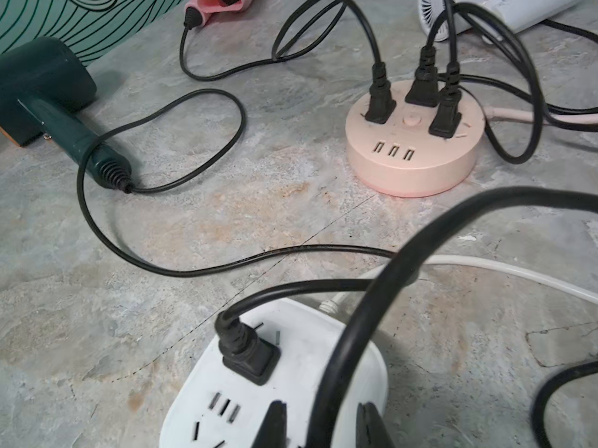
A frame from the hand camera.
(1) Depth reading at the surface at (16, 288)?
Solution: About 27.3 cm.
(2) I want to know how far the surface at (299, 191) is from the camera.
Solution: About 27.3 cm.
(3) Guess how far the surface at (152, 276) is from the lens.
Solution: About 25.1 cm.
(4) Please estimate how far the surface at (16, 288) lies from the surface at (140, 409).
Solution: About 16.8 cm.
(5) Which is farther away in this picture, the surface at (262, 216) or the surface at (329, 138)?
Solution: The surface at (329, 138).
